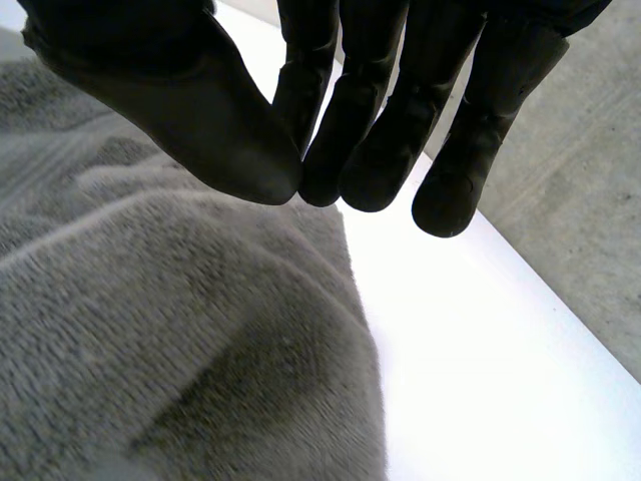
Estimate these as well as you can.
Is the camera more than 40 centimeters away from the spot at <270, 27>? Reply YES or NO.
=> YES
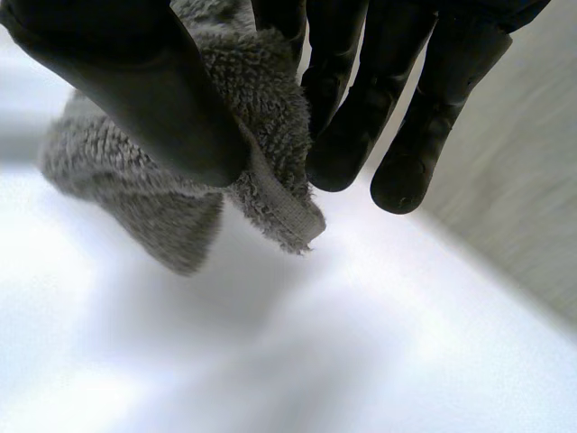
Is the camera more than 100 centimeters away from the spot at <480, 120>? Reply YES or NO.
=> NO
